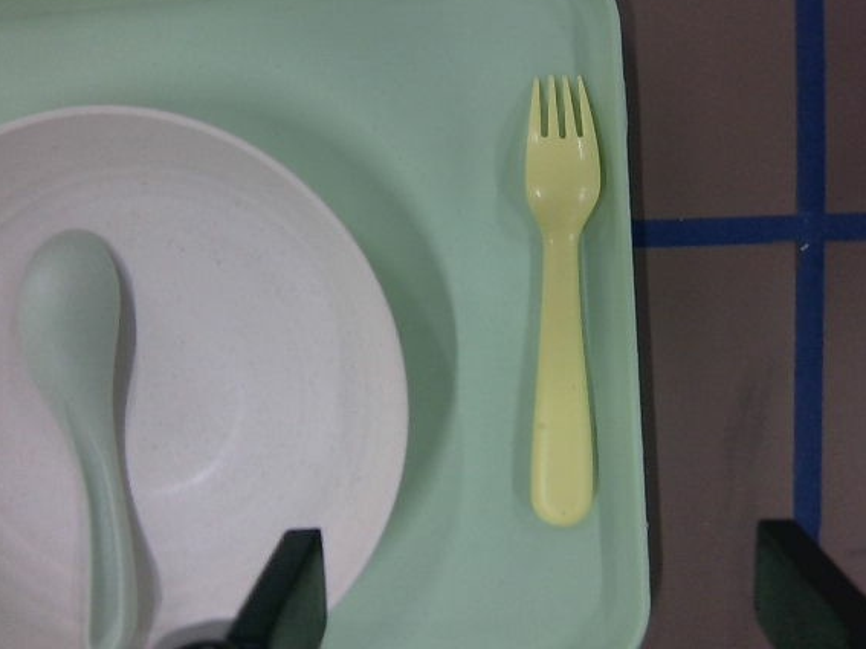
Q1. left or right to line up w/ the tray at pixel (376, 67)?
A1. Left.

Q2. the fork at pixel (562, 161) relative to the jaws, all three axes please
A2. 15mm right, 91mm up and 92mm forward.

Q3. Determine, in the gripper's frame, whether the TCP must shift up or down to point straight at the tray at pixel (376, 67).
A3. Up.

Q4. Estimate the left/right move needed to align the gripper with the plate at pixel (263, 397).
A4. 92mm left.

